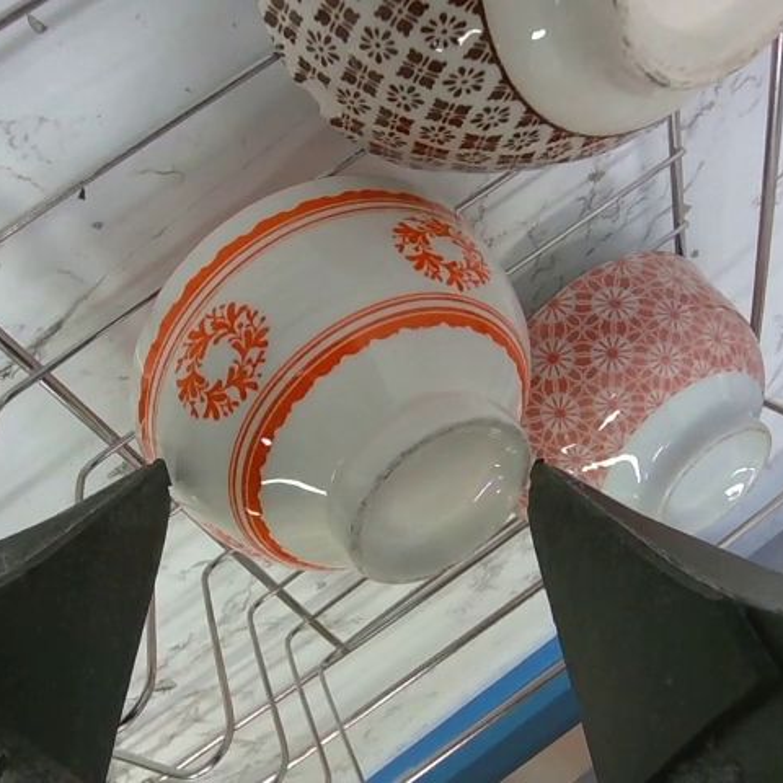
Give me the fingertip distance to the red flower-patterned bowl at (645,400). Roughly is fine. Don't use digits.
Ten centimetres.

